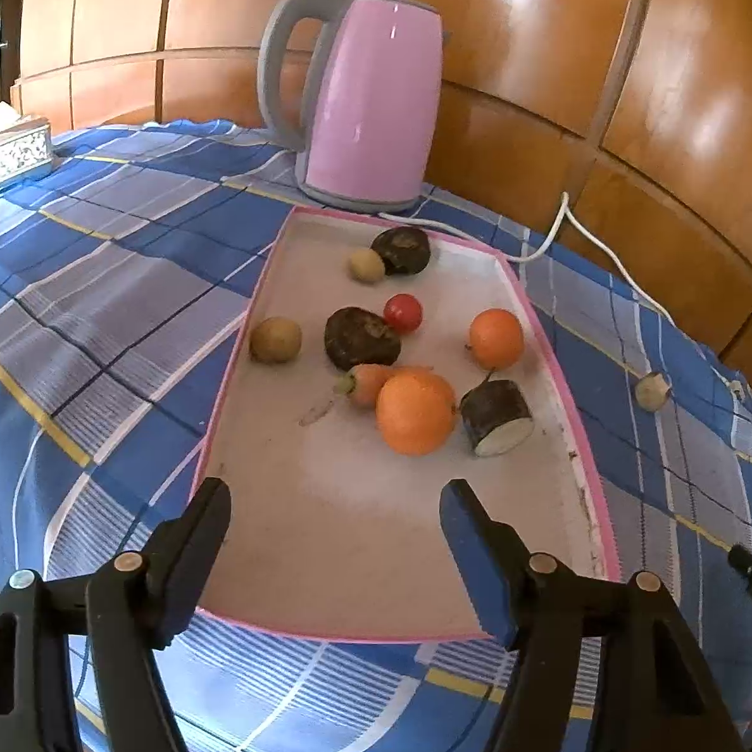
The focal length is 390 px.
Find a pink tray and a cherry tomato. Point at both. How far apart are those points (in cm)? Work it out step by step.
Pink tray: at (335, 546), depth: about 15.6 cm
Cherry tomato: at (401, 312), depth: about 24.3 cm
Offset across the image: about 12.2 cm
Depth offset = 24.3 - 15.6 = 8.7 cm
Straight-line distance = sqrt(offset across the image^2 + depth offset^2) = sqrt(12.2^2 + 8.7^2) = 15.0 cm
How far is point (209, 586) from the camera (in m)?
0.135
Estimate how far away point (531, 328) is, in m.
0.250
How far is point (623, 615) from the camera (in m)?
0.051
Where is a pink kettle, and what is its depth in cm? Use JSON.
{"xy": [369, 100], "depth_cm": 30.1}
